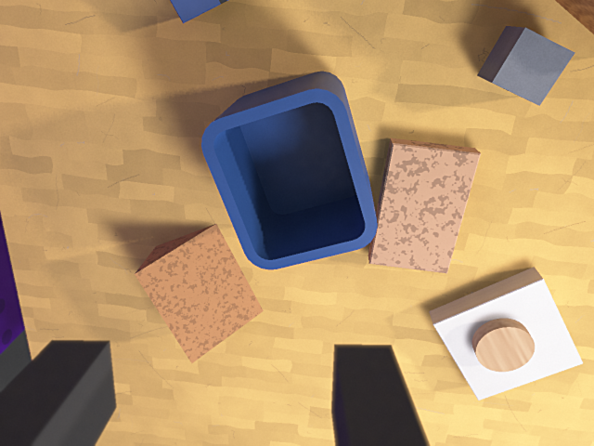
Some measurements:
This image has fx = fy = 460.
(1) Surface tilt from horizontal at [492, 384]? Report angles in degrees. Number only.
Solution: 0
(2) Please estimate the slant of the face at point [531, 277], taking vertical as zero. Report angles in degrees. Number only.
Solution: 1
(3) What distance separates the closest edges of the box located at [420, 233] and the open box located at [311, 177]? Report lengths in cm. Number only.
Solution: 0.7
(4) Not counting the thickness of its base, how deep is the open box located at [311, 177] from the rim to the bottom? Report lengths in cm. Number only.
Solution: 5.7
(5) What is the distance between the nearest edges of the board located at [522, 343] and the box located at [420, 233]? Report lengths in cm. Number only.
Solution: 2.9
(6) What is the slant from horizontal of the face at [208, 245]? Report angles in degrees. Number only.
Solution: 38
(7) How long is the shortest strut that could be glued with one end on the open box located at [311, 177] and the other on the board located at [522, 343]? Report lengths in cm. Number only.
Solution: 9.5
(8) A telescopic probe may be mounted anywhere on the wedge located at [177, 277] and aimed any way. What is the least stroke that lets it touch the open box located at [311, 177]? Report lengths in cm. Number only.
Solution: 3.3
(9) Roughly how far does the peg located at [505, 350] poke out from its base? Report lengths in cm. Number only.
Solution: 0.9
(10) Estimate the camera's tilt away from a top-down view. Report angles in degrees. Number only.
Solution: 25
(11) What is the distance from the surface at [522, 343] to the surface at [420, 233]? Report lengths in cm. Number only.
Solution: 9.7
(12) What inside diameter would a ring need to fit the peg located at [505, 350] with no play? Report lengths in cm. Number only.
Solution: 3.6
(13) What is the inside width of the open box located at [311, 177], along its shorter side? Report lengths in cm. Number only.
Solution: 5.6
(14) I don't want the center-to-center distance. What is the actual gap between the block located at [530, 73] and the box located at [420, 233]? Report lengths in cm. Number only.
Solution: 3.4
